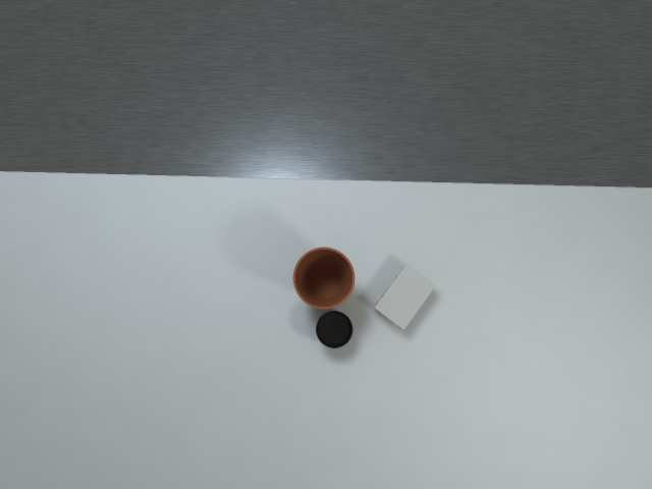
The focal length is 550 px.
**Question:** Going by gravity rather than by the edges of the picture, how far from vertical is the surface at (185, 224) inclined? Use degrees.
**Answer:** 90 deg

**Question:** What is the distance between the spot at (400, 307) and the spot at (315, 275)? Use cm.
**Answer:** 14 centimetres

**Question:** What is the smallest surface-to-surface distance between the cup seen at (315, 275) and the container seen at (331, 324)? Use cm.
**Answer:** 1 centimetre

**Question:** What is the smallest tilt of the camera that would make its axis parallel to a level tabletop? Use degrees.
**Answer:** 84 deg

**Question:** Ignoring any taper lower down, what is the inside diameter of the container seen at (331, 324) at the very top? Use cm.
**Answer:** 5 centimetres

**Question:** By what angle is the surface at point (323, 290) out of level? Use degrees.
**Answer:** 0 deg

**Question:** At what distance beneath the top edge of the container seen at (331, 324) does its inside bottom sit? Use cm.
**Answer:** 3 centimetres

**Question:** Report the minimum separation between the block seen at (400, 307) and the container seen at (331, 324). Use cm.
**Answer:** 4 centimetres

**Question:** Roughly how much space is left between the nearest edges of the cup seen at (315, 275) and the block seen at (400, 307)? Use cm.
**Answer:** 5 centimetres

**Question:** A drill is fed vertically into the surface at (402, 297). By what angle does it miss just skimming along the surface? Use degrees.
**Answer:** 90 deg

